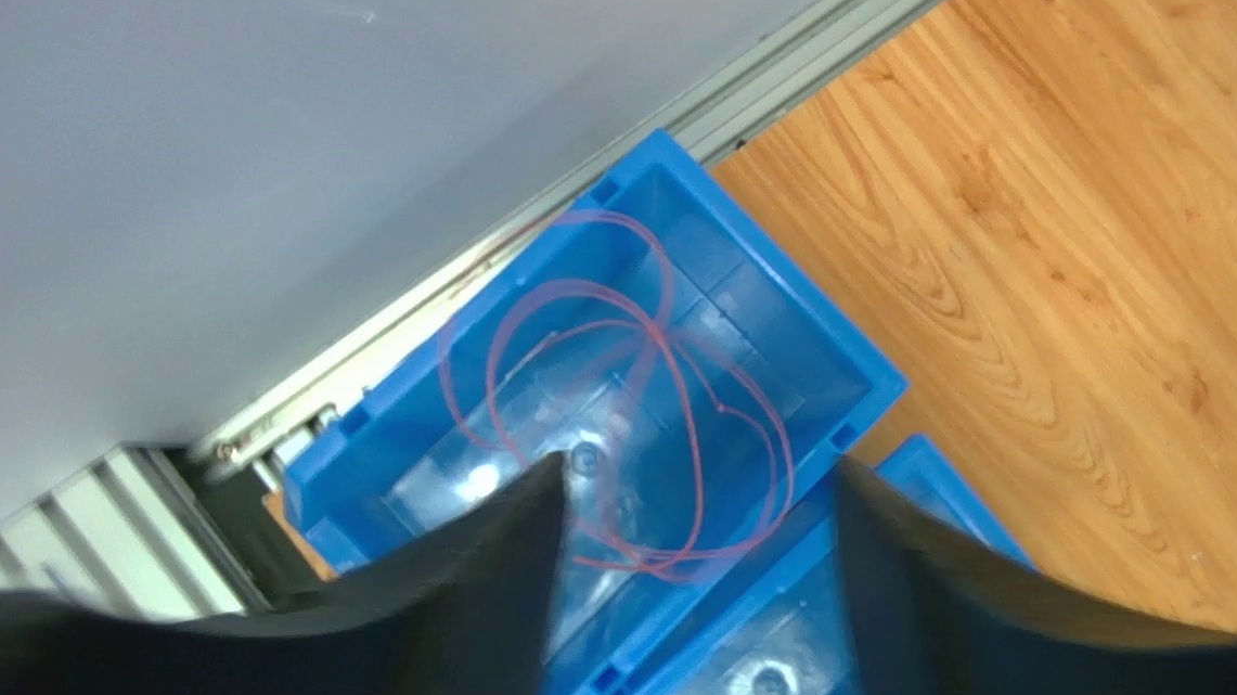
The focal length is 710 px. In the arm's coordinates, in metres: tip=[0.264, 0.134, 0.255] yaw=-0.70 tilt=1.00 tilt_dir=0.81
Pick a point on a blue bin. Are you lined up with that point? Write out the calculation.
Blue bin: pixel (840, 382)
Spot straight below the gripper: (657, 473)
Gap right in the picture ~ 0.080 m
Gap up in the picture ~ 0.044 m
Picture right, in the arm's axes = (cos(yaw), sin(yaw)) = (cos(-0.70), sin(-0.70)) = (0.765, -0.644)
Picture up, in the arm's axes = (-sin(yaw), cos(yaw)) = (0.644, 0.765)
Move = gap right * picture right + gap up * picture up = 0.080 * (0.765, -0.644) + 0.044 * (0.644, 0.765) = (0.090, -0.018) m
New position = tip + move = (0.264, 0.134) + (0.090, -0.018) = (0.354, 0.116) m
Distance to move = sqrt(0.090**2 + (-0.018)**2) = 0.092 m
Lined up (within 0.02 m)? 0.092 >= 0.02, so no
